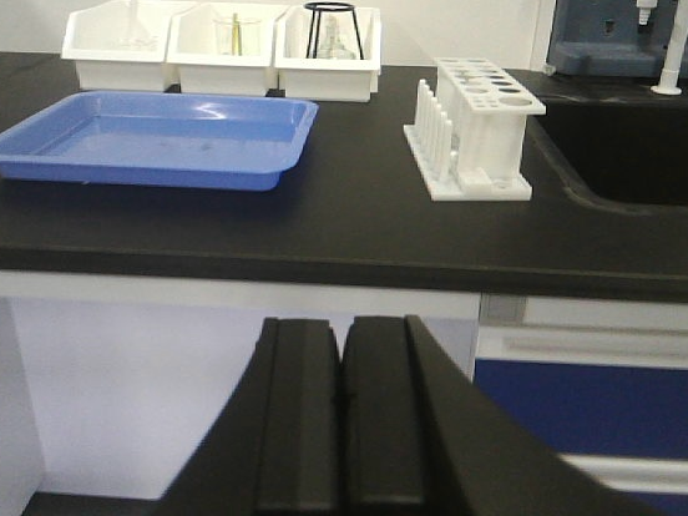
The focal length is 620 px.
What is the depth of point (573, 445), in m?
0.602
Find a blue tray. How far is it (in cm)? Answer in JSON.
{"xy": [145, 138], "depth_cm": 76.9}
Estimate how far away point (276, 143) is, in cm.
76.5
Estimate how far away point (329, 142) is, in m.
0.776
